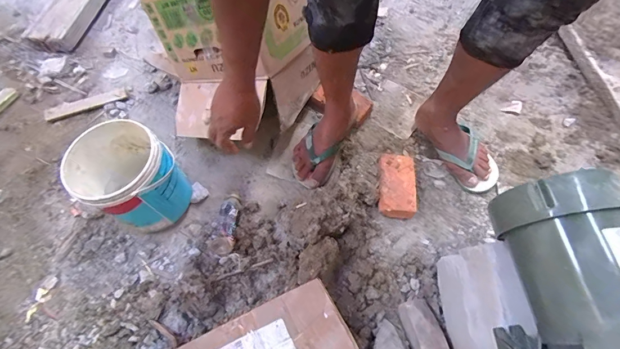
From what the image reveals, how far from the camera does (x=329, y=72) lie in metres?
0.717

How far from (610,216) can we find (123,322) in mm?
810

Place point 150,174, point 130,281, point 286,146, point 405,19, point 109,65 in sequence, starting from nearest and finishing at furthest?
1. point 150,174
2. point 130,281
3. point 286,146
4. point 109,65
5. point 405,19

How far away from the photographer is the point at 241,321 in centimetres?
54.6

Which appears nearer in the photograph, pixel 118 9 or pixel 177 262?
pixel 177 262

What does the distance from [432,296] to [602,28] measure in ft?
3.242

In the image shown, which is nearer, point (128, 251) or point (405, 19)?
point (128, 251)

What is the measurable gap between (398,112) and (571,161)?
43.3 cm

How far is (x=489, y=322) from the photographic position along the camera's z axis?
20.58 inches

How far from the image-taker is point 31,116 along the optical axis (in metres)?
0.903

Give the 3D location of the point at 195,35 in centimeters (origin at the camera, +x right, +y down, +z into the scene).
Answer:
(-24.5, -29.8, 72.4)

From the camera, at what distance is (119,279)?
28.38 inches

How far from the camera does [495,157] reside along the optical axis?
2.831 feet

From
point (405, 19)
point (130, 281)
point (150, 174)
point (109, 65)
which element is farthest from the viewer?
point (405, 19)

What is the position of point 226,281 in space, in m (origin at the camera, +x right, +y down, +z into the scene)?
(-0.177, 0.227, 0.716)

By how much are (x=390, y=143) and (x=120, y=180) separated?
2.188 ft

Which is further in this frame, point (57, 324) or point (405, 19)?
point (405, 19)

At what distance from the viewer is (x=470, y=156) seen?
80.8cm

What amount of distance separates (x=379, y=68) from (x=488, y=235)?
586 mm

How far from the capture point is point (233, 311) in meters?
0.690

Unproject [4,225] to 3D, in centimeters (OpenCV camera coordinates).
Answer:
(-68.7, 11.4, 76.0)

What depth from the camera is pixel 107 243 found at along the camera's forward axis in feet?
2.488

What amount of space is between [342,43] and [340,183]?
0.935ft
